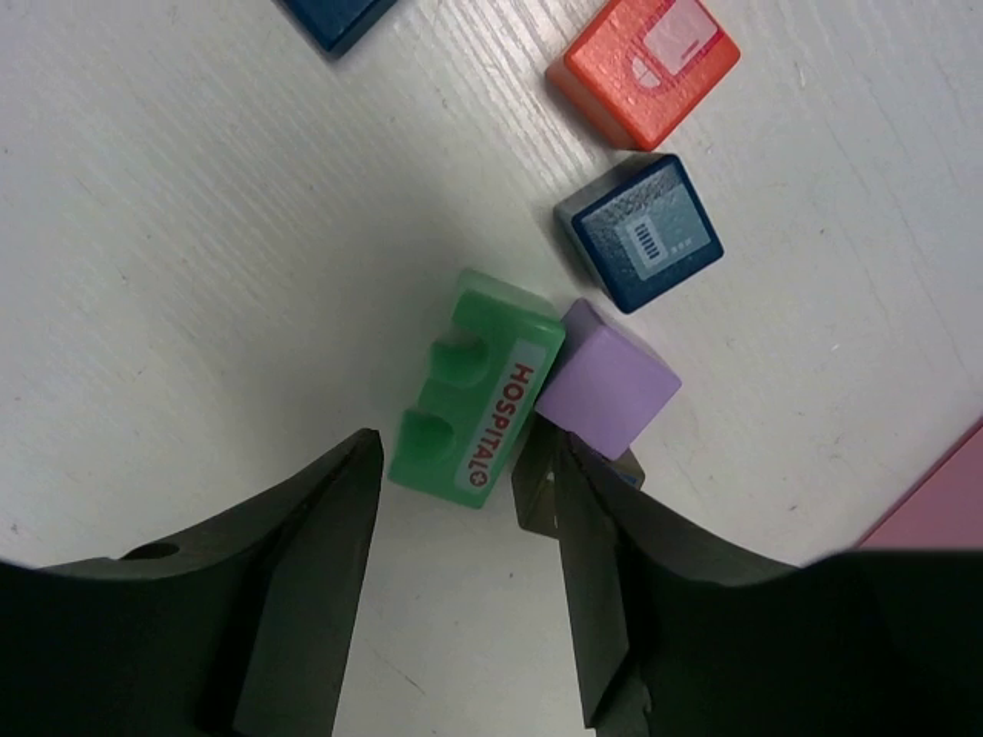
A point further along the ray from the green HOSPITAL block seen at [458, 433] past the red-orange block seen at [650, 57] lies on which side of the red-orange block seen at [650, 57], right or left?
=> Right.
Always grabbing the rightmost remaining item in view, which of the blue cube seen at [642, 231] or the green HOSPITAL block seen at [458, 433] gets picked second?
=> The green HOSPITAL block.
